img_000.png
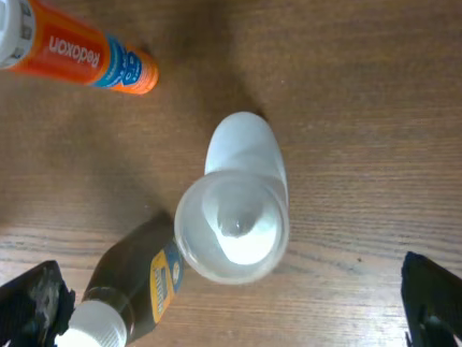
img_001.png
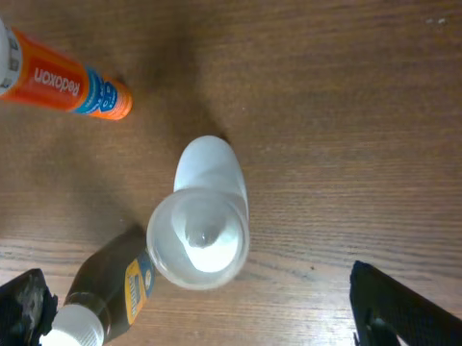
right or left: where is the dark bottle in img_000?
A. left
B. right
A
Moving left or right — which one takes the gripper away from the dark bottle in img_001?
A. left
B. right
B
